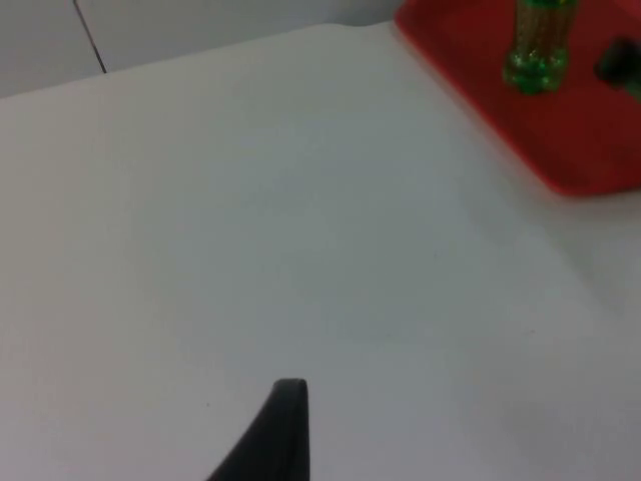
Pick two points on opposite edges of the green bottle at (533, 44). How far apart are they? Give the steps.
Real size ≈ 5.2 cm
Edges: (513, 41), (567, 49)
Apparent size = sqrt((567 - 513)^2 + (49 - 41)^2) = 55 px
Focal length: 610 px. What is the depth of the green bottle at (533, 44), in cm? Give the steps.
Depth = focal length * real size / apparent size = 610 * 5.2 / 55 = 57.7 cm
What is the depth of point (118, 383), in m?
0.454
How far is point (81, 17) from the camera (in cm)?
66.5
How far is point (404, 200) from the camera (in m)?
0.549
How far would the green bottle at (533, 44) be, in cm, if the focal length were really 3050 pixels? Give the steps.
Depth = focal length * real size / apparent size = 3050 * 5.2 / 55 = 288.4 cm
